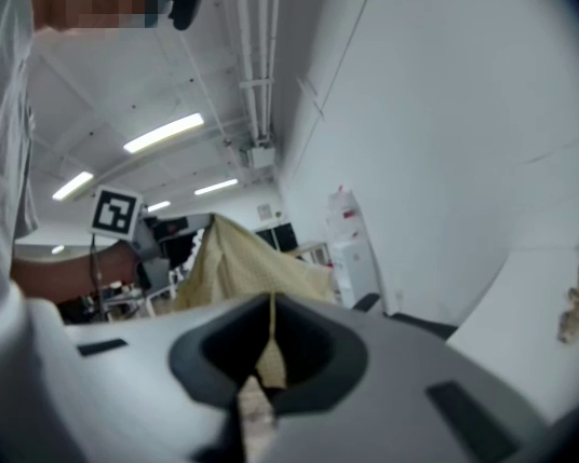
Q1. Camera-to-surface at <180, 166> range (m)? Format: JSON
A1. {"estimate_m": 3.52}

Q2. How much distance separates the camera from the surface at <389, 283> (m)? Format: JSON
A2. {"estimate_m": 1.32}

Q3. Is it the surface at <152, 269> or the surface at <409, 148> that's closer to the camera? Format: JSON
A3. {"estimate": "surface at <152, 269>"}

